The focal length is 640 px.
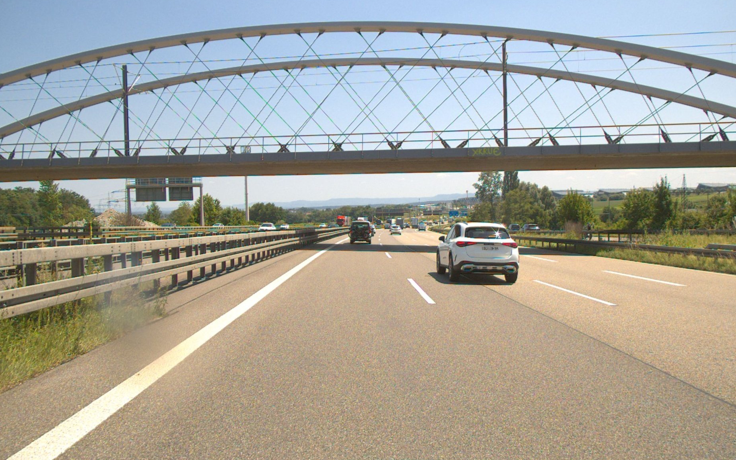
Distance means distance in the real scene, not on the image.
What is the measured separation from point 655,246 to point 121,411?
97.3ft

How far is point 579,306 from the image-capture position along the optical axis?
12.5m

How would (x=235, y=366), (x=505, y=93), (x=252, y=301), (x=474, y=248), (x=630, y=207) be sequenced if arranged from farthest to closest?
1. (x=630, y=207)
2. (x=505, y=93)
3. (x=474, y=248)
4. (x=252, y=301)
5. (x=235, y=366)

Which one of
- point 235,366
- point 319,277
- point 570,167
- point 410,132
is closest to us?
point 235,366

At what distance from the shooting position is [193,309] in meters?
11.4

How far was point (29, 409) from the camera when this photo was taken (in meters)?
5.29

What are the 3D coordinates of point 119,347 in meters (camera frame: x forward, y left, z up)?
(7.99, 3.08, -1.39)

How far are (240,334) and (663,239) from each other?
95.9 feet

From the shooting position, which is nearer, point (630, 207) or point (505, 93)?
point (505, 93)

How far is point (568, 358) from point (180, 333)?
16.9 feet

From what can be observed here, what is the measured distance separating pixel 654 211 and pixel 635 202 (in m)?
4.86

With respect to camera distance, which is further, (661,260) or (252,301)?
(661,260)

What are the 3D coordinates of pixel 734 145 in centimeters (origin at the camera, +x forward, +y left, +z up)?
(3728, -2139, 470)

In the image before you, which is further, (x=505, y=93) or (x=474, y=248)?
(x=505, y=93)

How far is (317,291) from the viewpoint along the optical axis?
14.7m

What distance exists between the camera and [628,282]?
1812 cm

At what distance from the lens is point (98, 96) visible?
5590 centimetres

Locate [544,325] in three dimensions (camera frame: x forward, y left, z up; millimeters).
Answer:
(10089, -2782, -1432)

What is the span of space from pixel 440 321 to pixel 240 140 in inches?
1418

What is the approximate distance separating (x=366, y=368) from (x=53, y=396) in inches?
118

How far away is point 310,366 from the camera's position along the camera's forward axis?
6.96 m

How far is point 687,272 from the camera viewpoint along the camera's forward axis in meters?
22.5

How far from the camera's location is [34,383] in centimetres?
612
